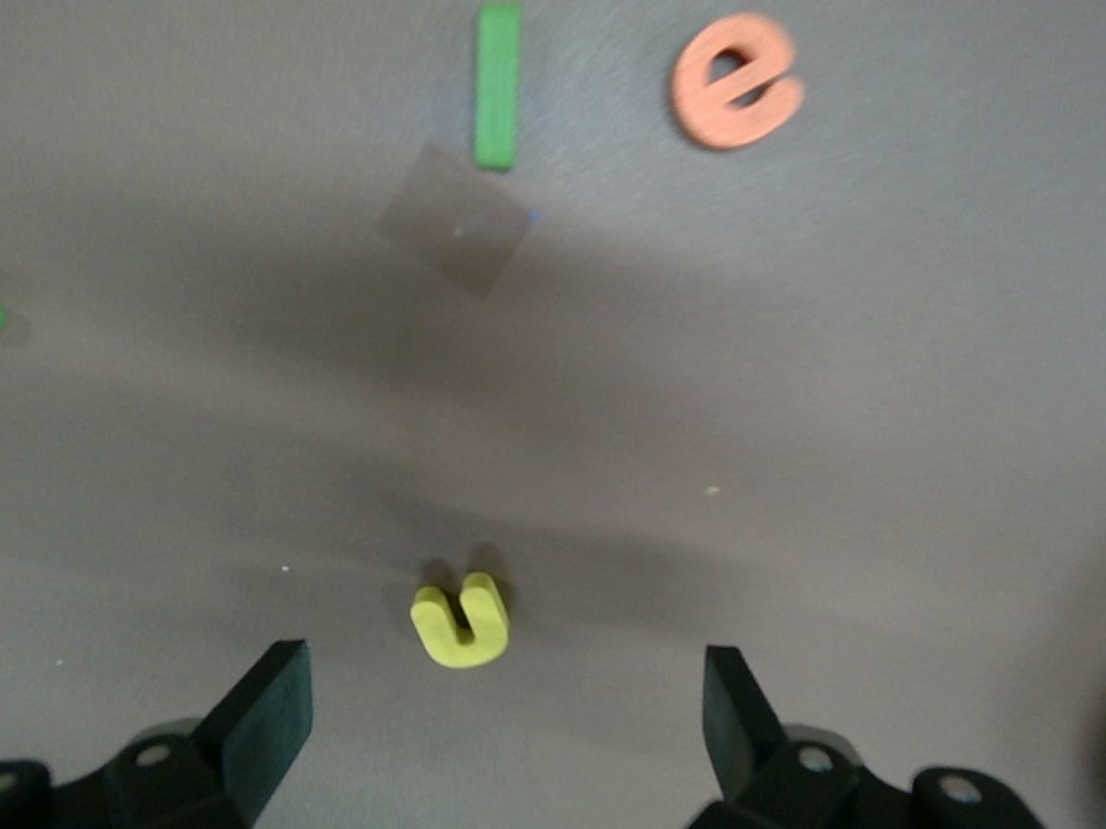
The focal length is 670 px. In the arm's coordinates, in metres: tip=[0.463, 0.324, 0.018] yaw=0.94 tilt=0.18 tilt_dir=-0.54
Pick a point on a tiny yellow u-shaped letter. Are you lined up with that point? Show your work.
Tiny yellow u-shaped letter: pixel (455, 646)
Spot straight below the gripper: (516, 605)
Gap right in the image ≈ -0.017 m
Gap up in the image ≈ -0.009 m
Image right, in the arm's axes = (cos(yaw), sin(yaw)) = (cos(0.94), sin(0.94)) = (0.590, 0.808)
Image up, in the arm's axes = (-sin(yaw), cos(yaw)) = (-0.808, 0.590)
Move = gap right × image right + gap up × image up = -0.017 × (0.590, 0.808) + (-0.009) × (-0.808, 0.590) = (-0.003, -0.019) m
Goal = tip + move = (0.463, 0.324) + (-0.003, -0.019) = (0.460, 0.305) m
Length of the move = √((-0.003)² + (-0.019)²) = 0.019 m
Lined up (within 0.02 m)? 0.019 < 0.02, so yes
